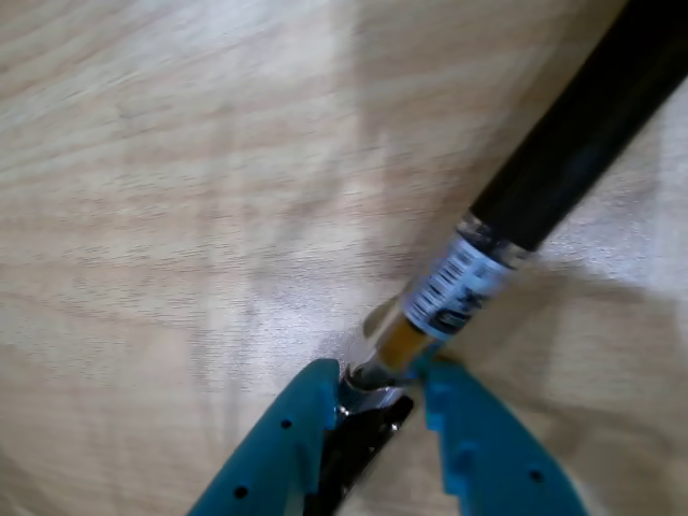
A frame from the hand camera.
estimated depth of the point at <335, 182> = 14.4 centimeters
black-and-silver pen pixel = <559, 141>
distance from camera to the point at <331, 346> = 15.9 centimeters
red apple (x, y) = Not in frame
